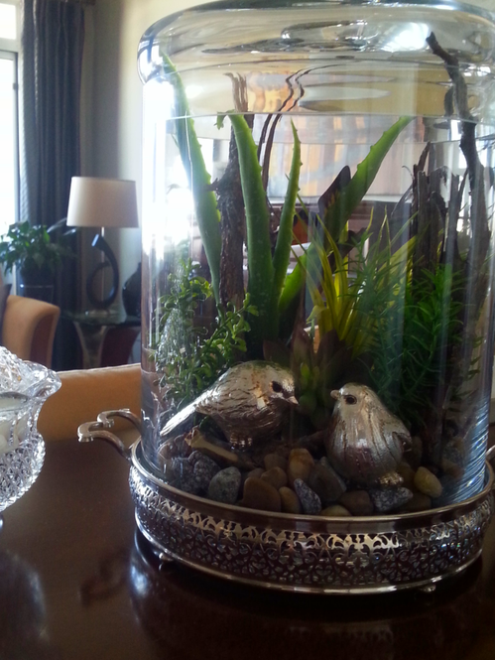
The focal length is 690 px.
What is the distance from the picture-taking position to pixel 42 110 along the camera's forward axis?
13.4ft

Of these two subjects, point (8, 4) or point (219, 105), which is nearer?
point (219, 105)

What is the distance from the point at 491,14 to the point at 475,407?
272 mm

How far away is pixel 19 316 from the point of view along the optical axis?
2730 millimetres

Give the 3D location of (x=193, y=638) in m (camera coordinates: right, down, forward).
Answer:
(-0.03, 0.18, 0.40)

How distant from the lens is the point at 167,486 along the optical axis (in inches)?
18.6

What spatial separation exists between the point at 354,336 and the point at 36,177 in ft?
13.1

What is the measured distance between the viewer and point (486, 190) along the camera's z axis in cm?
53

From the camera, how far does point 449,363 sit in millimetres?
509

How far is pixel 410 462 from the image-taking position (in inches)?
18.6

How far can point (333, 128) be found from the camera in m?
0.50

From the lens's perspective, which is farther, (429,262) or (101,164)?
(101,164)

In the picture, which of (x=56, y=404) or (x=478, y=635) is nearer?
(x=478, y=635)

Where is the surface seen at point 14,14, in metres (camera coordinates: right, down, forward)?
(-1.39, -1.88, 4.08)

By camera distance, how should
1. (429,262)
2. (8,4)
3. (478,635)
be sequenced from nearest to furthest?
(478,635)
(429,262)
(8,4)

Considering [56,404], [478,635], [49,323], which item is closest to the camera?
[478,635]

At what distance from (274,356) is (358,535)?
0.41ft

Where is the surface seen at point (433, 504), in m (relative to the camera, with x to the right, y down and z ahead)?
(0.12, 0.12, 0.47)

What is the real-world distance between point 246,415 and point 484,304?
215 millimetres

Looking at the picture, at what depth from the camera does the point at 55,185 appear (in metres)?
4.20

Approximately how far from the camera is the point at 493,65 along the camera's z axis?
50cm

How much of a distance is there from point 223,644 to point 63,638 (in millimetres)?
91

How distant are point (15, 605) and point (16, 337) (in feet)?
7.88
